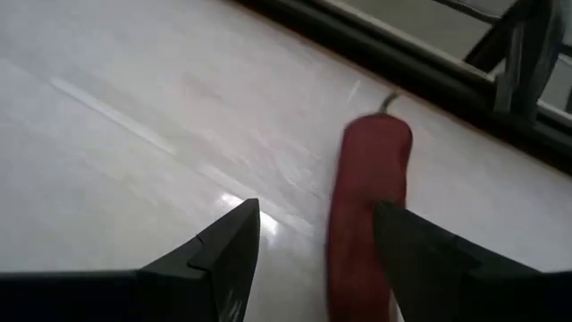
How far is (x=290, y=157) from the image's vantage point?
6.74 inches

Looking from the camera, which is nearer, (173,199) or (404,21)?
(173,199)

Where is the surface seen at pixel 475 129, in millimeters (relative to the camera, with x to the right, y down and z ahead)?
(114, -20, 175)

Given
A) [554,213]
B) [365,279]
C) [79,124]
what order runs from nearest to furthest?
1. [365,279]
2. [554,213]
3. [79,124]

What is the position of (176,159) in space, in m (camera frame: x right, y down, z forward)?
(-0.066, -0.002, 0.173)

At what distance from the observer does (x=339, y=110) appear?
18.3 cm

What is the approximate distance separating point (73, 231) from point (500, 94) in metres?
0.26

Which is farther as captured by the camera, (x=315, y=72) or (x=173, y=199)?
(x=315, y=72)

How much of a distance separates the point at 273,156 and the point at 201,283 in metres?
0.12

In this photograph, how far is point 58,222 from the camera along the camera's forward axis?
16.0 centimetres

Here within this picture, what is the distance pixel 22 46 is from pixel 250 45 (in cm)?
16.8

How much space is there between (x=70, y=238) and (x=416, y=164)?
7.79 inches

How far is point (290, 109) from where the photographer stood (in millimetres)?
184

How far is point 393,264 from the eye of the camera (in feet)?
0.29

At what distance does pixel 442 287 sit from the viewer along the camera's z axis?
0.07m

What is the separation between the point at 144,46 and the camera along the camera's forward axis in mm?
208

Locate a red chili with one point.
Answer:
(366, 215)

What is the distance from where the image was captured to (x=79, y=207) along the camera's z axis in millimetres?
163
